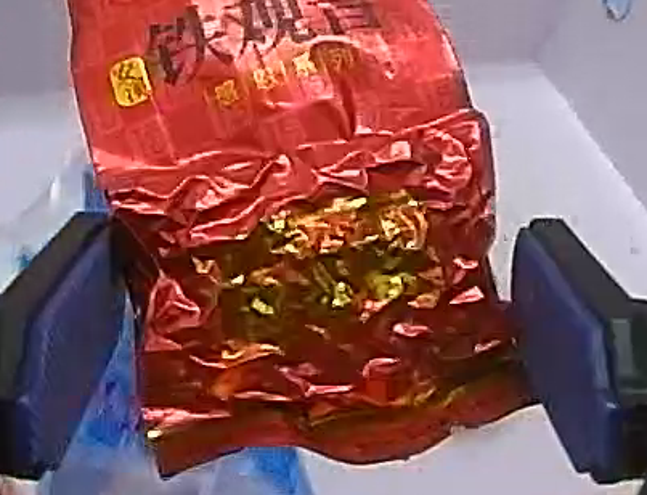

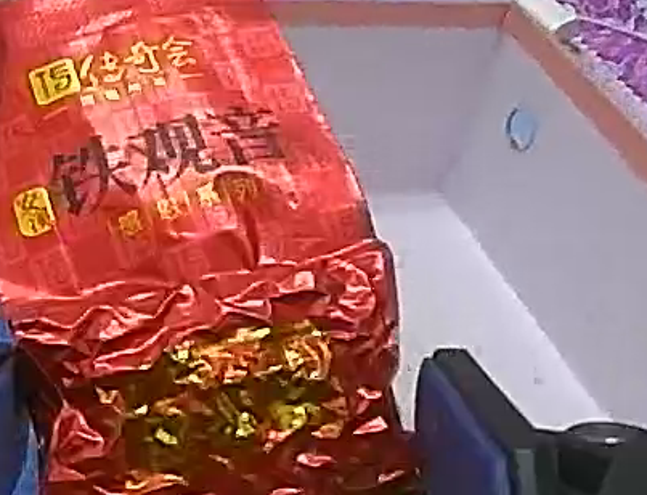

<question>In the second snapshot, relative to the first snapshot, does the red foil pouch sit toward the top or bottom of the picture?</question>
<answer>bottom</answer>
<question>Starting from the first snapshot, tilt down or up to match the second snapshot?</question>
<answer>up</answer>
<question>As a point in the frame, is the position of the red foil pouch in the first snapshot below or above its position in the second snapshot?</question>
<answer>above</answer>
